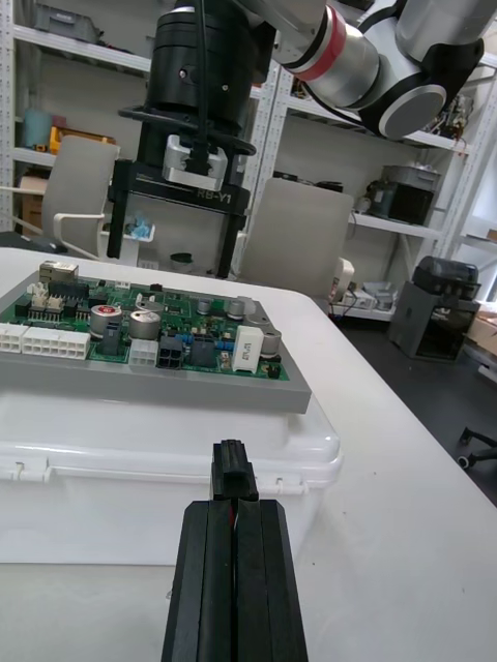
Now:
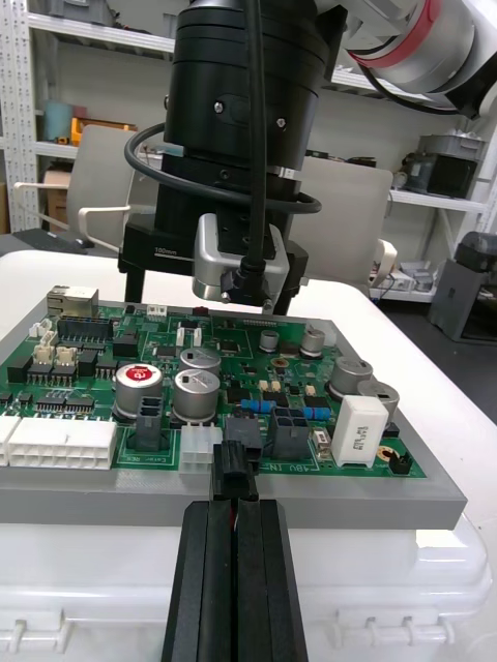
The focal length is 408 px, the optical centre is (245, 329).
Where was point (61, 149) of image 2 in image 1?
[39, 156]
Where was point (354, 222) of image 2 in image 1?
[317, 241]
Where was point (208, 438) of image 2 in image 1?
[148, 344]
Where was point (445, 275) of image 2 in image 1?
[403, 296]
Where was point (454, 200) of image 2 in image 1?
[412, 226]
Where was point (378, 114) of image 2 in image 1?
[345, 143]
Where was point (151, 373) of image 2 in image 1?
[115, 310]
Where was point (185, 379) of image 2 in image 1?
[137, 314]
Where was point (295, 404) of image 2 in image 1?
[214, 341]
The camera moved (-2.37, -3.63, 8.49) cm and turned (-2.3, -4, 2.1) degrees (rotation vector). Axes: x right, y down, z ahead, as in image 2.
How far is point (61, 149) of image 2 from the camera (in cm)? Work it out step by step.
Match in image 1: (39, 156)
Lens distortion: small
Corrected for the turn = (39, 156) rotated by (2.3, 4, -2.1) degrees = (64, 149)
Parallax in x = 64 - 61 = 3 px, too small to triangulate
Depth by eye ~ 220.4 cm
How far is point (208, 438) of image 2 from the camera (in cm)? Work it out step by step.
Match in image 1: (148, 344)
Lens distortion: small
Corrected for the turn = (148, 344) rotated by (2.3, 4, -2.1) degrees = (178, 330)
Parallax in y = 330 - 438 = -108 px
Pixels from centre = 330 - 329 = 1 px
Depth = (focal length * move down - pixels from centre * move ahead) / parallax = (408 * (-3.63) - 1 * 8.49) / (-108) = (-1481.04 - 8.49) / (-108) = -1489.53 / (-108) = 13.8 cm
